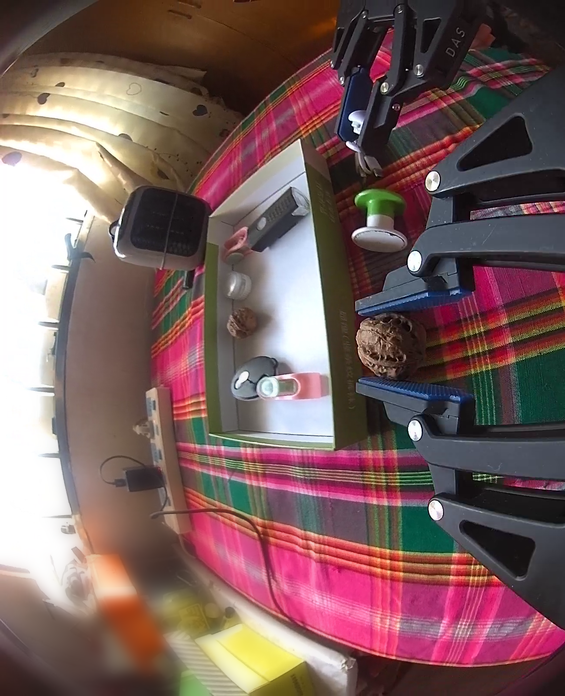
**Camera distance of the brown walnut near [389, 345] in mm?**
~98 mm

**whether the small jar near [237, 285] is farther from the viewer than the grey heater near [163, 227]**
no

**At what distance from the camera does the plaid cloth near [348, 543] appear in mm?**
~159 mm

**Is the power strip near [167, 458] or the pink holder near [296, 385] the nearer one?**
the pink holder

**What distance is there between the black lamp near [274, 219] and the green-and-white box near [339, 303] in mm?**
~106 mm

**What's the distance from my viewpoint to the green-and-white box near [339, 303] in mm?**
~159 mm

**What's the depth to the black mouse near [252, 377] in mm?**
~212 mm

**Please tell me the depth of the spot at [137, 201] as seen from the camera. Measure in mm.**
~268 mm

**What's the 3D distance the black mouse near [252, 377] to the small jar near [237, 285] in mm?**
~93 mm

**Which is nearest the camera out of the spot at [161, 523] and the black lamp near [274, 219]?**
the black lamp near [274, 219]

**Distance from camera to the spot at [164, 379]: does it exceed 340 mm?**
yes

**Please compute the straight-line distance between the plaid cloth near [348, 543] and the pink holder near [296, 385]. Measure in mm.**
~128 mm

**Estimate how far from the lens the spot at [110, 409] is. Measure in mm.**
~453 mm

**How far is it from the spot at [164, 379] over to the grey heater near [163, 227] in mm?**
~263 mm

